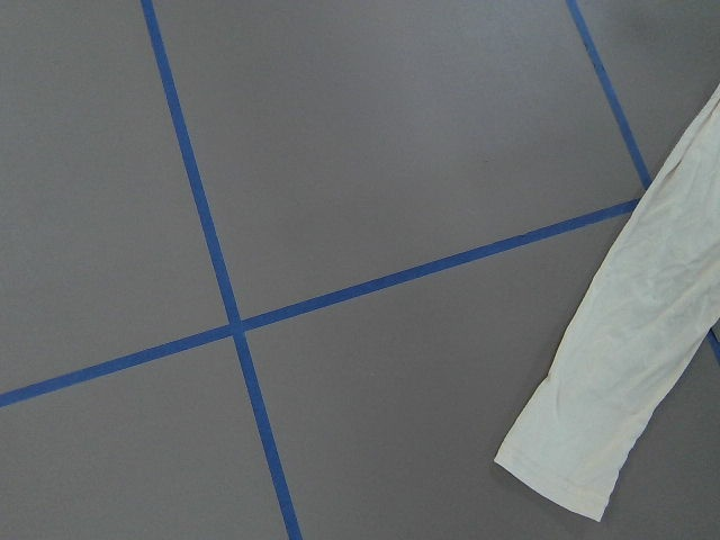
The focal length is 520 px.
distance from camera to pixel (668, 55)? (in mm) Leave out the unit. 520
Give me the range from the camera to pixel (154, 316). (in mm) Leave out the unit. 434
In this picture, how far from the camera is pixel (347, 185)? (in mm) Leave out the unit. 468
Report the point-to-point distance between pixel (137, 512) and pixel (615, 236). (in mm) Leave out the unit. 468
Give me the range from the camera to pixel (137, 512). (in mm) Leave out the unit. 405
